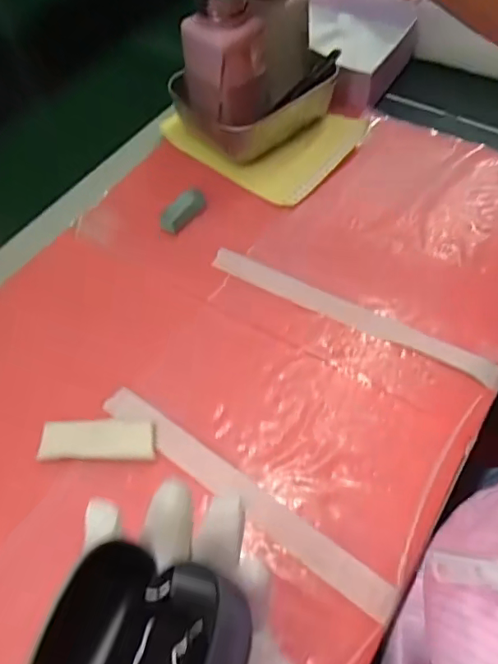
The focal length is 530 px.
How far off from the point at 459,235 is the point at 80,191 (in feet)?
1.033

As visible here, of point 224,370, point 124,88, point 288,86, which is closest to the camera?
point 224,370

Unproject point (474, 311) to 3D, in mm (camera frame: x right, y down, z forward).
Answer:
(160, -14, 375)

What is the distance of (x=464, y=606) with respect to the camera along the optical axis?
196 millimetres

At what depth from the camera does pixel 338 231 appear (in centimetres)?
41.8

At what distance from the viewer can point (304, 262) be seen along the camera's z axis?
0.405 metres

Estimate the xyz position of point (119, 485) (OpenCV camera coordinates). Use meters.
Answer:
(-0.079, 0.093, 0.324)

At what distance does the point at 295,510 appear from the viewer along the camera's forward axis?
30.4 centimetres

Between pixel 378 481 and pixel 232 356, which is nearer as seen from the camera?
pixel 378 481

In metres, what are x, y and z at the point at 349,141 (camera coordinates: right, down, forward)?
(0.089, -0.168, 0.475)

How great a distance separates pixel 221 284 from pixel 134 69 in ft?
2.152

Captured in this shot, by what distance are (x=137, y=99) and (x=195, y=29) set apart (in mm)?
591

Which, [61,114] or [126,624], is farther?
[61,114]

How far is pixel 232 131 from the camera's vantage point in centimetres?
42.8

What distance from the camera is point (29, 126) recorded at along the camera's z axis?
97.2 centimetres

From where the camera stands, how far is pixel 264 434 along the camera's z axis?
33.2cm

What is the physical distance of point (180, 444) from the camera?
331 mm

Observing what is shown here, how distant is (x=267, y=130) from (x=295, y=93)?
0.130 ft

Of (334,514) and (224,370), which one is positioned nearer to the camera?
(334,514)

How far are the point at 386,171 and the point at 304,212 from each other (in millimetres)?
86

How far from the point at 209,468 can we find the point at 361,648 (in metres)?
0.126

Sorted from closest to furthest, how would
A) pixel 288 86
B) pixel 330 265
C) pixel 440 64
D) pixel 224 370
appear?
pixel 224 370 → pixel 330 265 → pixel 288 86 → pixel 440 64

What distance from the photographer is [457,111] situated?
511 mm
